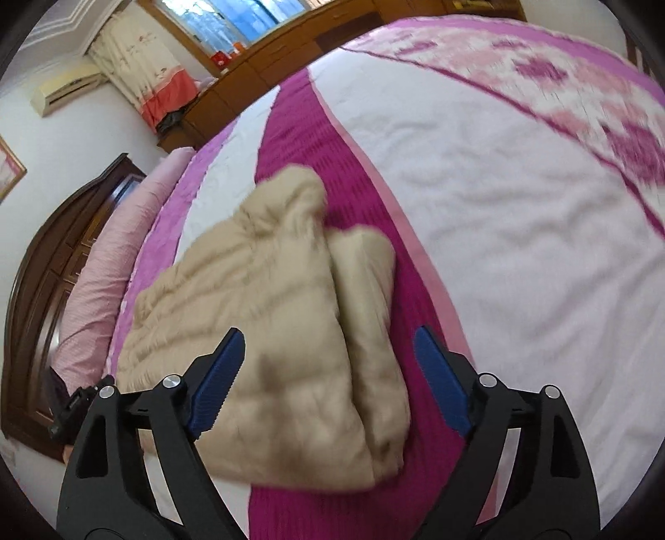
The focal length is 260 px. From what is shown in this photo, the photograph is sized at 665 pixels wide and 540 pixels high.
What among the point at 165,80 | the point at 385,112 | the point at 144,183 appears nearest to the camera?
the point at 385,112

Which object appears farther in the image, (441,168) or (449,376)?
(441,168)

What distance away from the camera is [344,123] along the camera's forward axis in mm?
365

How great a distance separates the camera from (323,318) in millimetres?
137

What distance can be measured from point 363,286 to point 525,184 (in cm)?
16.1

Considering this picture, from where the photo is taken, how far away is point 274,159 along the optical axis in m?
0.46

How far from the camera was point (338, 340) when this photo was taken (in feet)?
0.43

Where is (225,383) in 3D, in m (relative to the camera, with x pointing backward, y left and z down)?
(-0.088, 0.042, 0.048)

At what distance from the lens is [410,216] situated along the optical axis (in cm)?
20.8

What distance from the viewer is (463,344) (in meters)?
0.14

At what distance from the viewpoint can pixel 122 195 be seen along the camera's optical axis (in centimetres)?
129.4

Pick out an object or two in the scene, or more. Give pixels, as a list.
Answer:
- dark wooden headboard [50,258]
- pink pillow [104,266]

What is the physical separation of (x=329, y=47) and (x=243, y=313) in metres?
2.19

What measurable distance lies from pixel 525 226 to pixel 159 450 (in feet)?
0.74

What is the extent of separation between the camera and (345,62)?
0.66 m

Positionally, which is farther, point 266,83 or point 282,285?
point 266,83

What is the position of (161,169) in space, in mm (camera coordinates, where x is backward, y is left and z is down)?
(-1152, 972, -557)

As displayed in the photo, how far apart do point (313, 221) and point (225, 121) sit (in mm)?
2211
